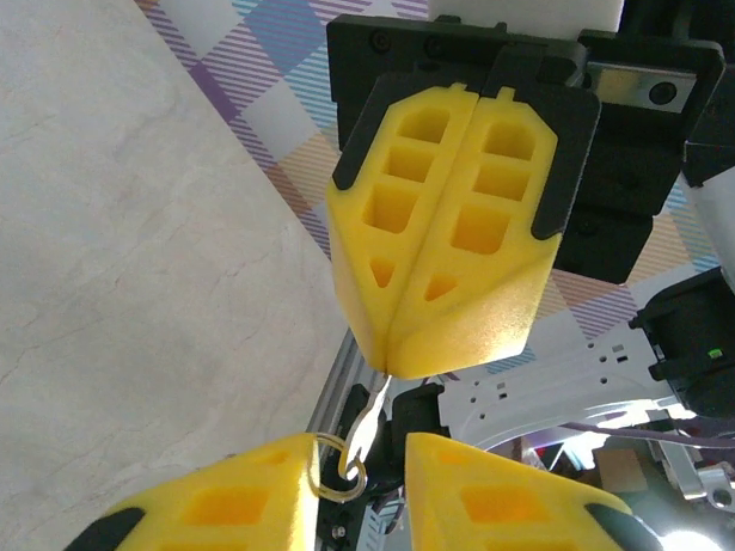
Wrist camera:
Measured from the camera, pixel x=533, y=416 is 0.415 m away.
The straight-line distance between pixel x=501, y=300 and pixel x=132, y=111 is 0.522 m.
The estimated depth of pixel x=132, y=111 from the camera is 0.495 m.
